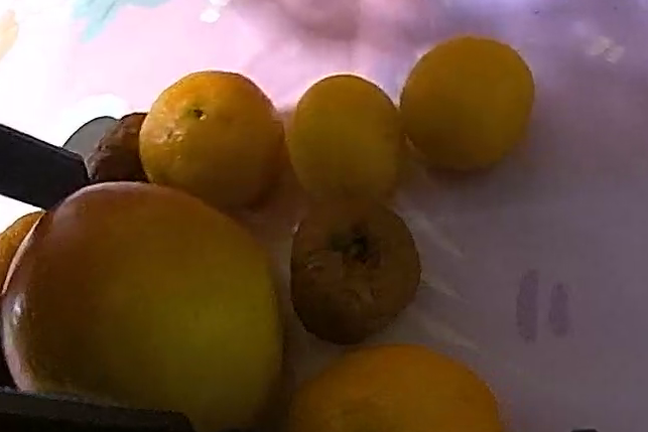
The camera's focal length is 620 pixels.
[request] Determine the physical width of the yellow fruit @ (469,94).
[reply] about 3.2 centimeters
